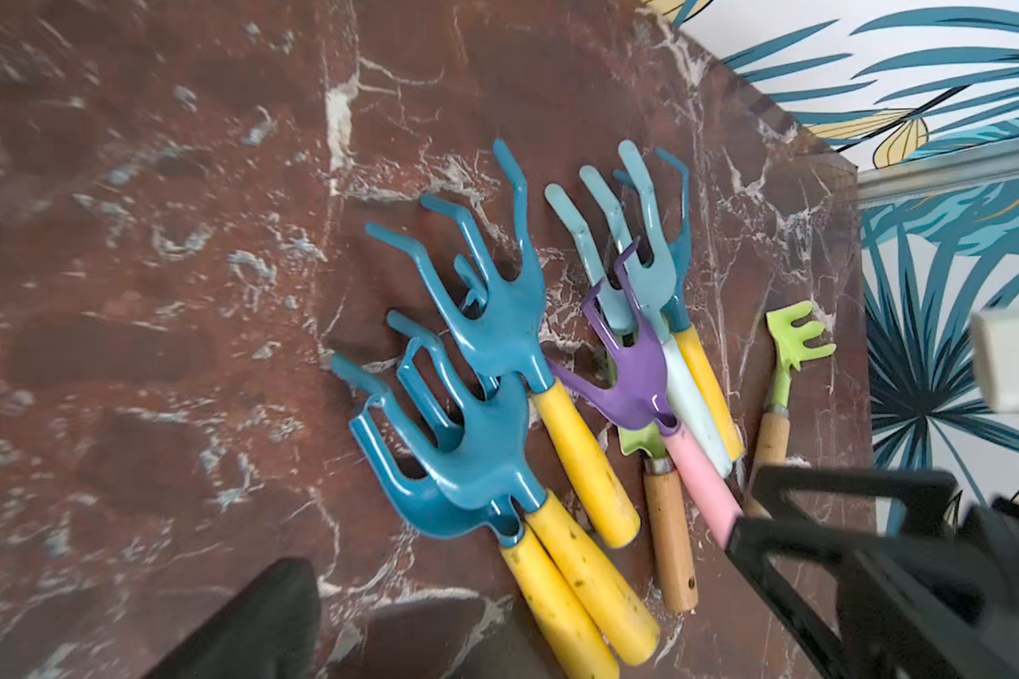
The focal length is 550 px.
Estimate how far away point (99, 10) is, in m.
0.19
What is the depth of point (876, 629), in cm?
8.5
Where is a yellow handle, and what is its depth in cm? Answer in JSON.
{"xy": [603, 590], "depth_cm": 28.3}
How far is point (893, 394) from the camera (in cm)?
69.4
